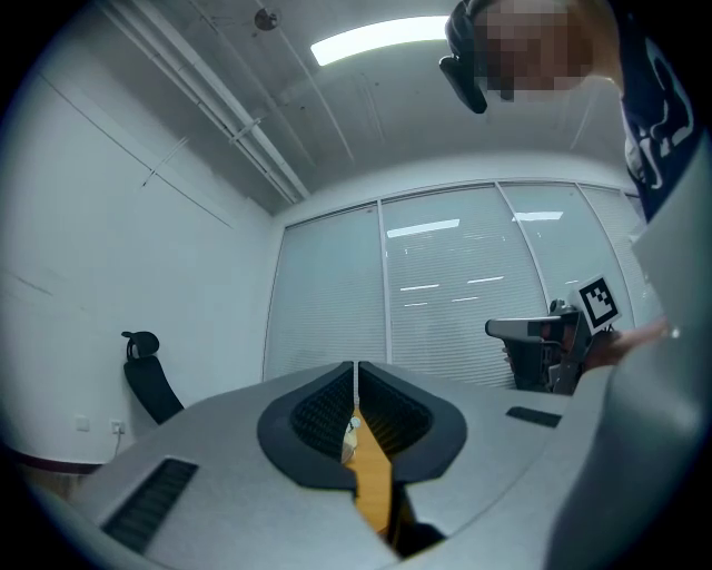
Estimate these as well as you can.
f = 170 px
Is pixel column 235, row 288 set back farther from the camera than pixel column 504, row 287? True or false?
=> true
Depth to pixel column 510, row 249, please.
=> 3.1 ft
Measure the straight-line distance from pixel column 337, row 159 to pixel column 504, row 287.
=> 7.8 ft
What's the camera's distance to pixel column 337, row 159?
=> 6.6 ft
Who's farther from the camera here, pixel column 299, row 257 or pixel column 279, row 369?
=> pixel column 299, row 257
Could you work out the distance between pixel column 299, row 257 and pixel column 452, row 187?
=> 5.2 ft
